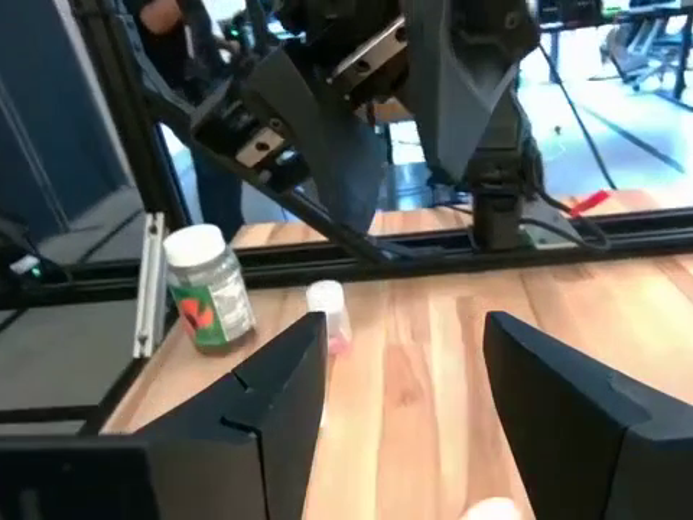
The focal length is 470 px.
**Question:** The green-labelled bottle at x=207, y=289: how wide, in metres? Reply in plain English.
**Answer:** That'd be about 0.062 m.

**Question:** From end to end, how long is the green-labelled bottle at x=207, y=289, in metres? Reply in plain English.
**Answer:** That's around 0.112 m.

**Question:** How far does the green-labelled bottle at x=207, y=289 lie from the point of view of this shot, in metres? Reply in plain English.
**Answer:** 0.410 m.

